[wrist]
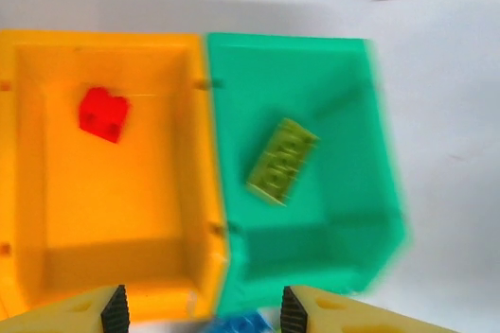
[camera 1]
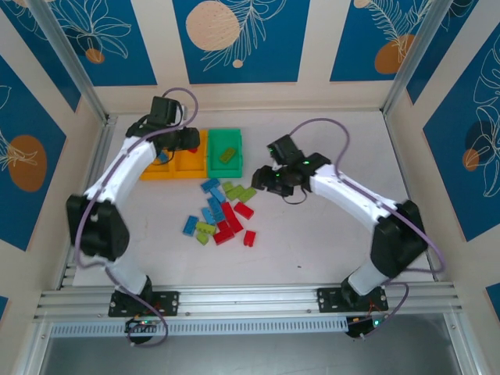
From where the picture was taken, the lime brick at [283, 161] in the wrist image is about 291 mm away.
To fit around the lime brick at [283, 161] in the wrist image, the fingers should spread 33 mm.
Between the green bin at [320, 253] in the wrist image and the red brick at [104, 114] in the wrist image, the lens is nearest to the red brick.
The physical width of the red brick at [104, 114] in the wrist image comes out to 33 mm.
